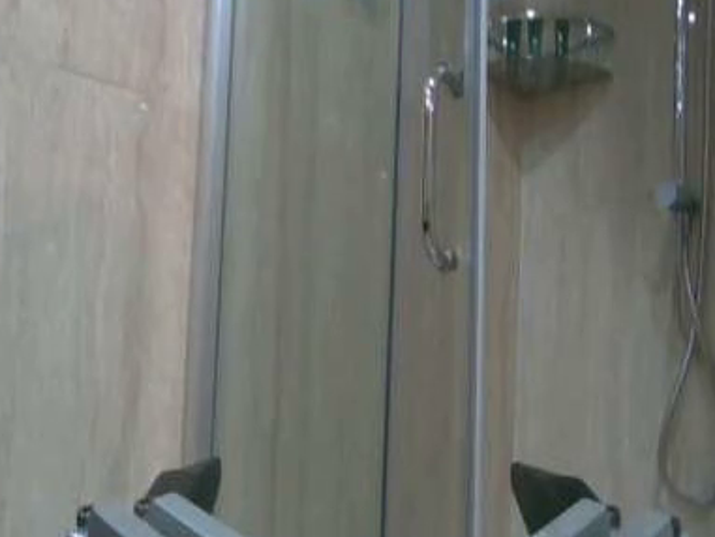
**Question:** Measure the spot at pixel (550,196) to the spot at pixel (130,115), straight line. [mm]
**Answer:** approx. 937 millimeters

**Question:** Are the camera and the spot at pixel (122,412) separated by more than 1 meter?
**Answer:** no

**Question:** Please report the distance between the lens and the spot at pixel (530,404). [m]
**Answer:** approx. 1.379 meters

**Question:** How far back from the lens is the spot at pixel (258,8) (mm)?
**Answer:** approx. 884 millimeters

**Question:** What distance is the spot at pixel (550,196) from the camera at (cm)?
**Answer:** approx. 138.4 centimeters

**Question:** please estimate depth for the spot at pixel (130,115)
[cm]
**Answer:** approx. 81.4 centimeters

